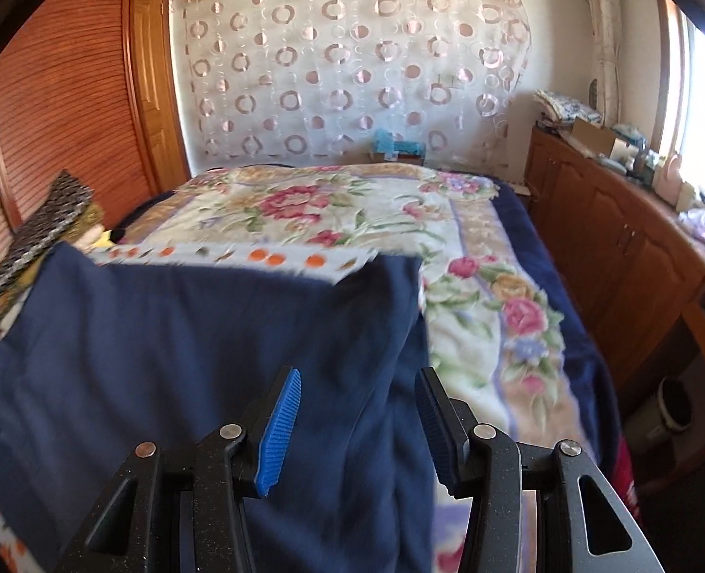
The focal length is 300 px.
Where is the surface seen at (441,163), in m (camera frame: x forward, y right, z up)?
(1.717, 0.551, 0.771)

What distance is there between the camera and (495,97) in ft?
4.57

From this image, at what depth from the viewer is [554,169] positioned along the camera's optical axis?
1283mm

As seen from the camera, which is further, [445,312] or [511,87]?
[511,87]

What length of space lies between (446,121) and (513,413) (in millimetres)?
1704

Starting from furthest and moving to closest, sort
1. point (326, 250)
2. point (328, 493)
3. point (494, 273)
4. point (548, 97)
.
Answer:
1. point (548, 97)
2. point (494, 273)
3. point (326, 250)
4. point (328, 493)

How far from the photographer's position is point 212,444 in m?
0.07

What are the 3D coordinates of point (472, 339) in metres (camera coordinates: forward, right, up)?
(0.521, 0.223, -0.097)

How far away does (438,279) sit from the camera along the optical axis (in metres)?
0.66

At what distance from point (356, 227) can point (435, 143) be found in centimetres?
120.7

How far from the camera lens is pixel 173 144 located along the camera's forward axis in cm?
170.2

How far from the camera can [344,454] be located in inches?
6.05

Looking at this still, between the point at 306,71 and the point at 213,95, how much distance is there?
26.11 inches

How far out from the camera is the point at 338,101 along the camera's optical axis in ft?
5.25

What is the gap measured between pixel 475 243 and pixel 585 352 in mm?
415

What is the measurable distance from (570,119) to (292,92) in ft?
5.31

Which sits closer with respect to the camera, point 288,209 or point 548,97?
point 288,209

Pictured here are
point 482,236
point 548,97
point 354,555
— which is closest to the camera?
point 354,555

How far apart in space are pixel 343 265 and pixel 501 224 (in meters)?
0.77

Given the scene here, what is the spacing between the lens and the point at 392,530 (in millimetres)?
118

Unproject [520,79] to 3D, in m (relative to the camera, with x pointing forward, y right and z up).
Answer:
(1.283, 1.000, 1.268)

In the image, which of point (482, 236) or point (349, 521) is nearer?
point (349, 521)

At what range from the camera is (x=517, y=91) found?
4.398 feet
